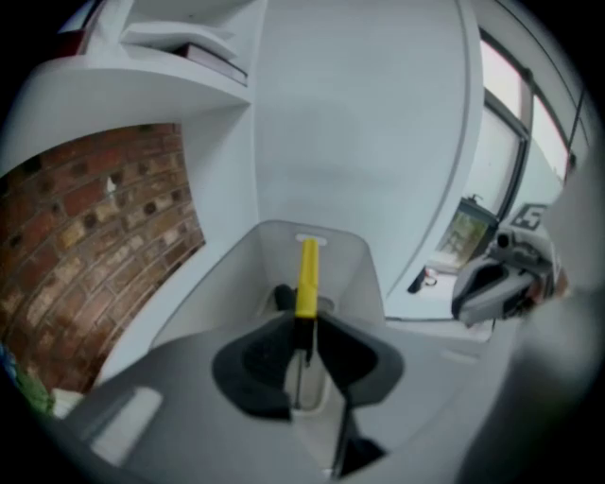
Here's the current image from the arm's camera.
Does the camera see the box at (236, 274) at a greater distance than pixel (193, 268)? nope
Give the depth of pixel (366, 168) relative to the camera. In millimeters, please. Roughly 522 mm.
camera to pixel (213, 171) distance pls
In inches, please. Looks like 12.8 in.
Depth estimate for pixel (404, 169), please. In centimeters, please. That's 48.6 cm.
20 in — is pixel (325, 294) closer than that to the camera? yep
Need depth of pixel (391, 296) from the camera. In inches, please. That's 35.8 in.
